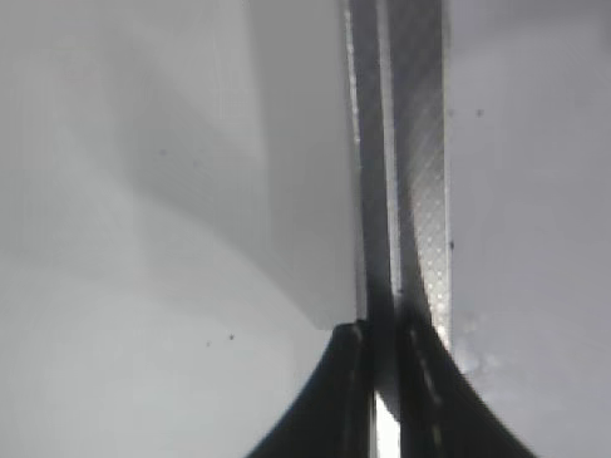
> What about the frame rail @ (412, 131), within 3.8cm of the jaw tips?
No.
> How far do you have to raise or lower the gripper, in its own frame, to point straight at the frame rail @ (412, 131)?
5.0cm up.
